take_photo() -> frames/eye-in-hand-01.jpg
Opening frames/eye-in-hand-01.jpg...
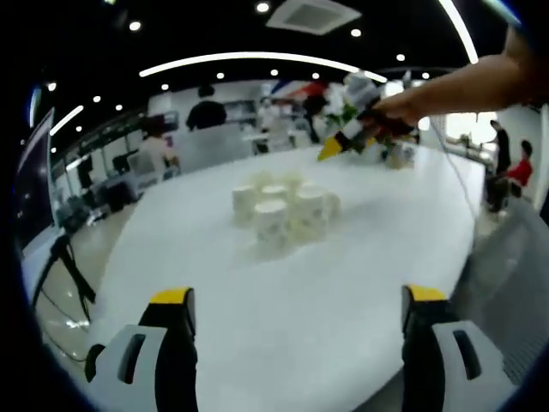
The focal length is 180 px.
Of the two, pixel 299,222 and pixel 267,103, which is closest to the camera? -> pixel 299,222
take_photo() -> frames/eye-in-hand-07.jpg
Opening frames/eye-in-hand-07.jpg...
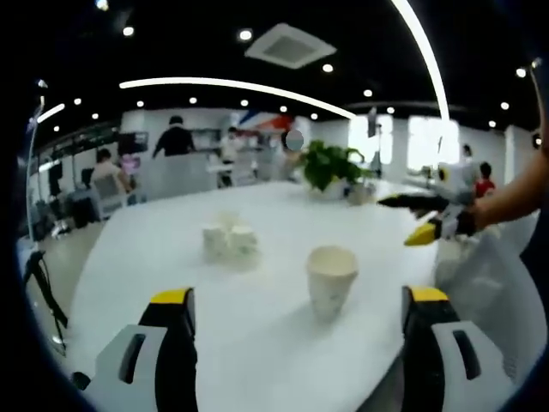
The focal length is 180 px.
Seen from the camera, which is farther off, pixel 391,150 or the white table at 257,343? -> pixel 391,150
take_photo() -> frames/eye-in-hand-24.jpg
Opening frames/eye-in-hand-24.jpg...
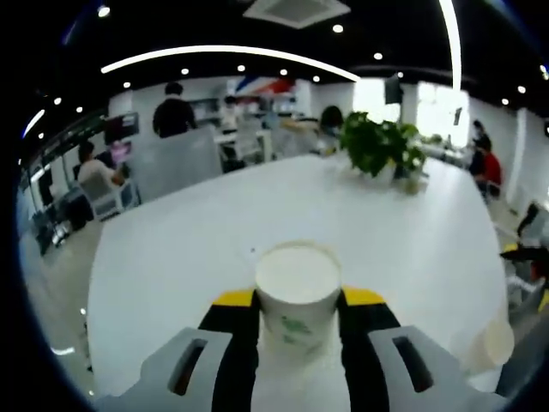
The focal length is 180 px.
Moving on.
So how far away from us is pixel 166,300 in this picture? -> about 253 millimetres
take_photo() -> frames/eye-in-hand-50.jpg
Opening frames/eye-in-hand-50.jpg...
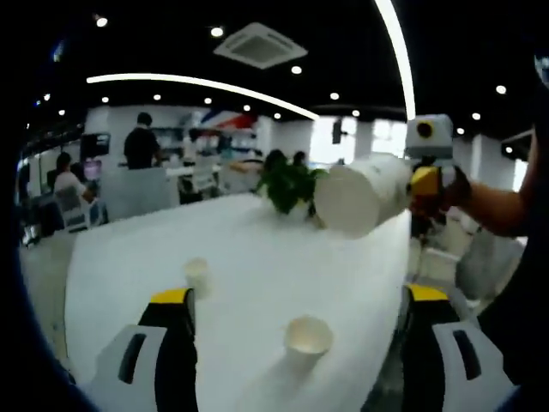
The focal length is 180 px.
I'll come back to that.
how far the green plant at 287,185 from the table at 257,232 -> about 238 millimetres
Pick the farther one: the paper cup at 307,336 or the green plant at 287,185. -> the green plant
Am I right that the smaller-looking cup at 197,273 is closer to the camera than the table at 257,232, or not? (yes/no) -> yes
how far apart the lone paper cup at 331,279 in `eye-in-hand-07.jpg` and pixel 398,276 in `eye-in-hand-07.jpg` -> about 223 millimetres
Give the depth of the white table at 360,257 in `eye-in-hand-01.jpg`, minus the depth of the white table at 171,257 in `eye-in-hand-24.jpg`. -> -81 millimetres
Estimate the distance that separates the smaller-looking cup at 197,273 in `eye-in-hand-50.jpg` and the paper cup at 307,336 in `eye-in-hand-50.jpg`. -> about 274 millimetres
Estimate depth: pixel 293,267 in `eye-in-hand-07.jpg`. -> about 372 millimetres
